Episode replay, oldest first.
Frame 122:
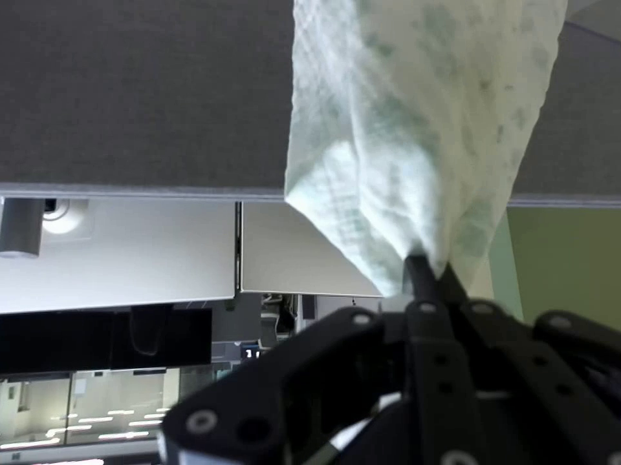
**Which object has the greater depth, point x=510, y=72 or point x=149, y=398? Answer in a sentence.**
Seen from the camera, of point x=510, y=72 and point x=149, y=398 the further one is point x=149, y=398.

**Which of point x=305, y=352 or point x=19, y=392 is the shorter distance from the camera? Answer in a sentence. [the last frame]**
Measured from the camera, the closer of point x=305, y=352 and point x=19, y=392 is point x=305, y=352.

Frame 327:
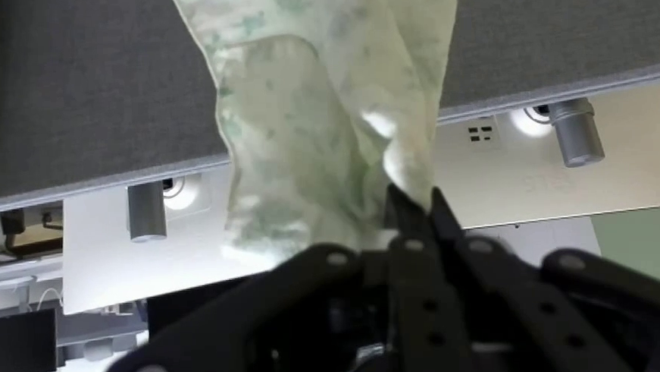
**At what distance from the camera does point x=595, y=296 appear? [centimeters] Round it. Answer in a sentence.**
From the viewpoint of this photo, point x=595, y=296 is 12cm away.

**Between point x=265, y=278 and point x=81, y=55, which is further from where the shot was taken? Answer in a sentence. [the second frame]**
Of point x=81, y=55 and point x=265, y=278, the one sitting further away is point x=81, y=55.

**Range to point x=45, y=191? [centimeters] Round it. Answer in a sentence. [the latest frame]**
Relative to the camera, point x=45, y=191 sits at a depth of 64cm.

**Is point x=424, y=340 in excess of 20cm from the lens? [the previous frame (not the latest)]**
no

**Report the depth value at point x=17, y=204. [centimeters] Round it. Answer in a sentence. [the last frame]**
Point x=17, y=204 sits 66cm from the camera.

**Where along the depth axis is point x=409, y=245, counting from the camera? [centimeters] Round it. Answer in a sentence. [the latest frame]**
Point x=409, y=245 lies at roughly 13cm from the camera.

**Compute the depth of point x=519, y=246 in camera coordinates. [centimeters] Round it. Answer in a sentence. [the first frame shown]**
Looking through the camera, point x=519, y=246 is about 149cm away.

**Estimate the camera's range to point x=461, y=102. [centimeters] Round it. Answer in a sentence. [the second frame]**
The camera is separated from point x=461, y=102 by 60cm.

